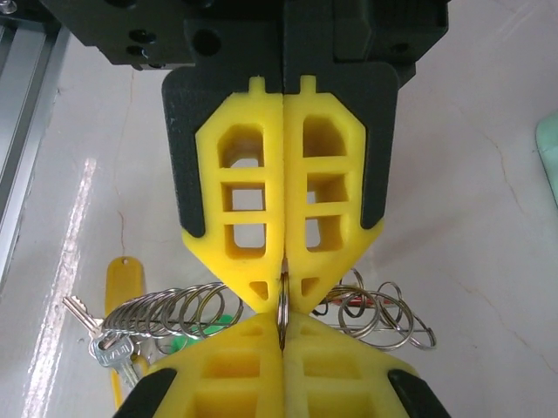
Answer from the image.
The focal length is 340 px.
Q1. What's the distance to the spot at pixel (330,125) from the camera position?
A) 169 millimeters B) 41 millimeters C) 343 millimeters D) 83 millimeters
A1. D) 83 millimeters

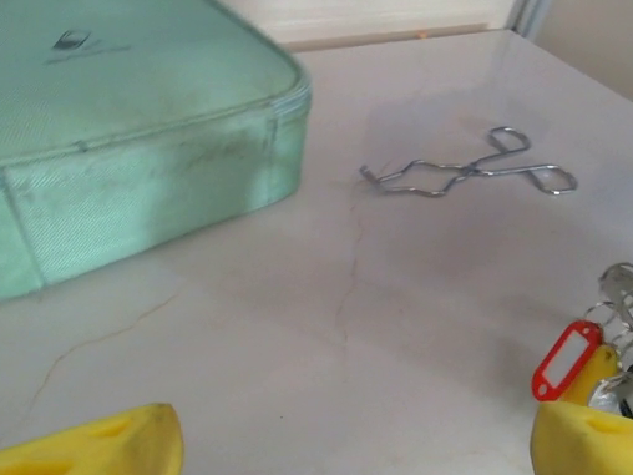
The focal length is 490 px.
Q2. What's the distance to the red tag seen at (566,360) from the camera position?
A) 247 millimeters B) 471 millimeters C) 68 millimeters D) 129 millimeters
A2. A) 247 millimeters

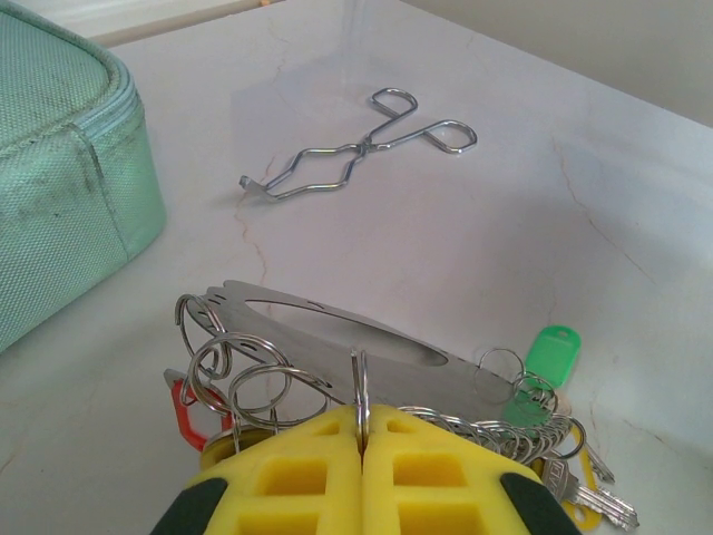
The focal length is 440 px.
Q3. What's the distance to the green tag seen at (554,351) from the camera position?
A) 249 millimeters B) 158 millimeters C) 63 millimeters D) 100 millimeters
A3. A) 249 millimeters

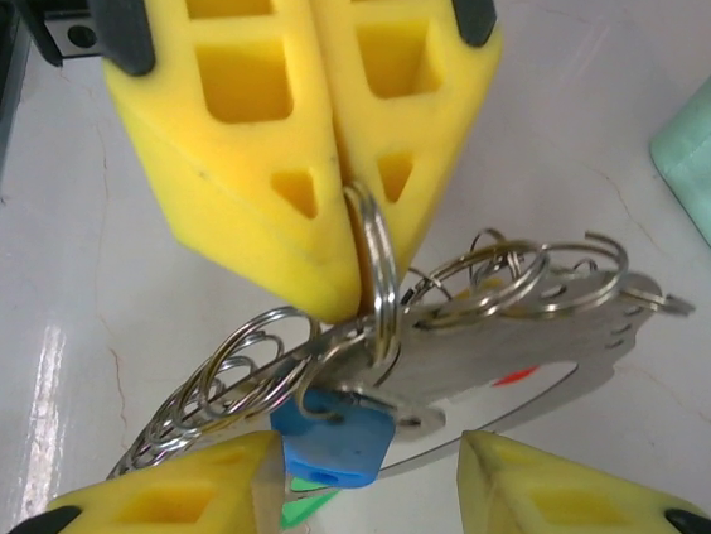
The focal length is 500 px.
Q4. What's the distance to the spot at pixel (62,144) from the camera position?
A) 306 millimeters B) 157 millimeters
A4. A) 306 millimeters

